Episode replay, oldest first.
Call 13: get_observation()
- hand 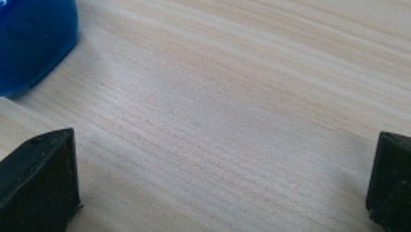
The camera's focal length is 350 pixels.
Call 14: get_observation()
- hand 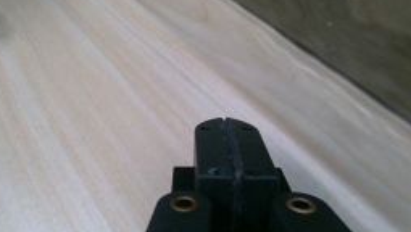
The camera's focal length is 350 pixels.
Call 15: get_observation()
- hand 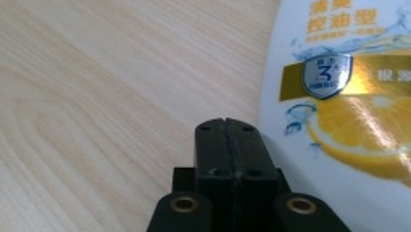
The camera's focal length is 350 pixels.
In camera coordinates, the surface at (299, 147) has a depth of 10 cm.
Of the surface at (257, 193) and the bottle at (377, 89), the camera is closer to the surface at (257, 193).
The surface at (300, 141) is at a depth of 11 cm.
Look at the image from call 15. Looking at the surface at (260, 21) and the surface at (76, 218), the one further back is the surface at (260, 21).
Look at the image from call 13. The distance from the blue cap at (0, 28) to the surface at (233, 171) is 8 cm.
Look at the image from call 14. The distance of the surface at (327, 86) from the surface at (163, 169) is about 7 cm.
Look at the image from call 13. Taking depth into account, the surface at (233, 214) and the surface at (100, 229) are 4 cm apart.
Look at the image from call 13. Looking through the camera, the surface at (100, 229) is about 10 cm away.
